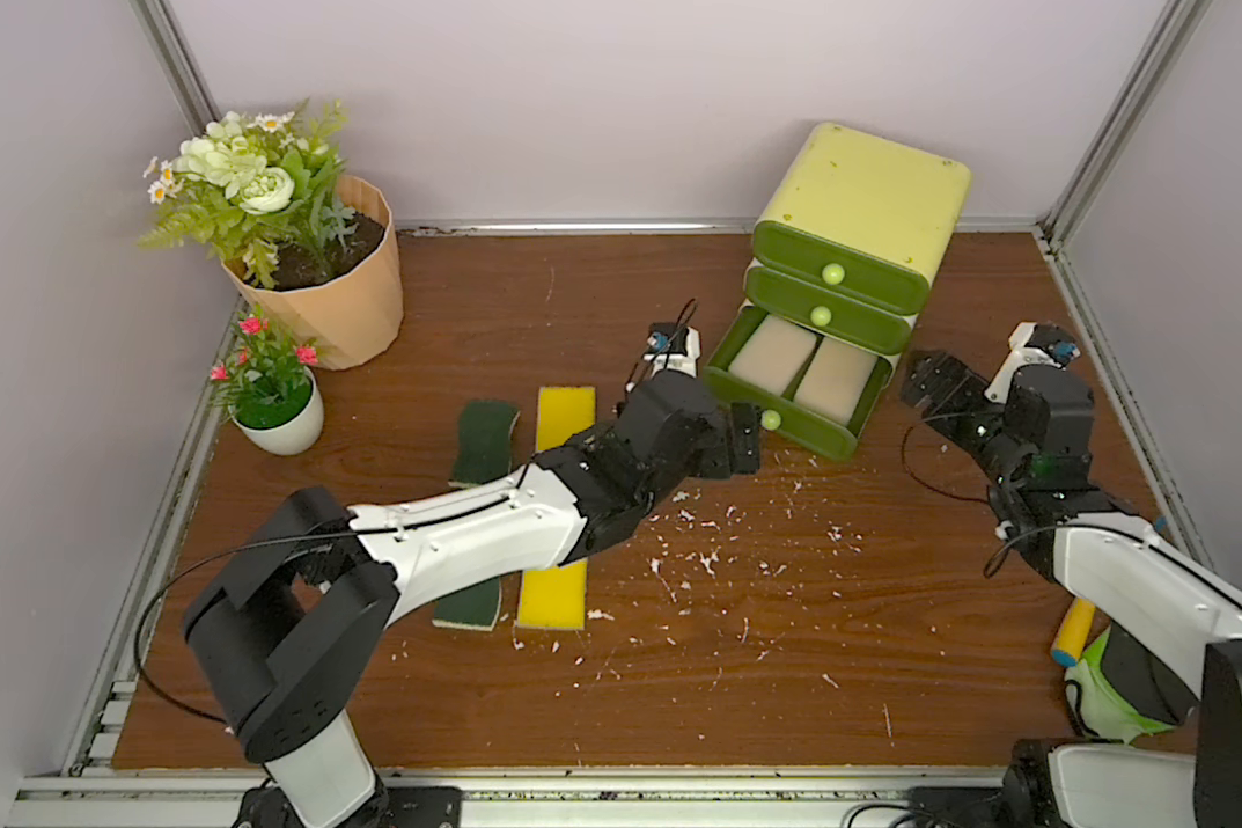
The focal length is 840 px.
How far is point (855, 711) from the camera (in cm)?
81.9
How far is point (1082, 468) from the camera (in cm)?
68.2
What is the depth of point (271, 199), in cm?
84.3
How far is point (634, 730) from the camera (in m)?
0.81
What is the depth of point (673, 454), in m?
0.67
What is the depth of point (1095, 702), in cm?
80.8
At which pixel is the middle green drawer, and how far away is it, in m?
(784, 293), 0.974 m
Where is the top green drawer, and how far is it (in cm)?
(822, 261), 92.5 cm
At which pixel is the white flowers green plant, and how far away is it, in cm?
(265, 191), 84.3 cm
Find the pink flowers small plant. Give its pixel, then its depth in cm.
(269, 379), 95.5 cm
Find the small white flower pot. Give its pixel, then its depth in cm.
(298, 434), 94.9 cm
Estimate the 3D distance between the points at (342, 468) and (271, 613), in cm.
51.9
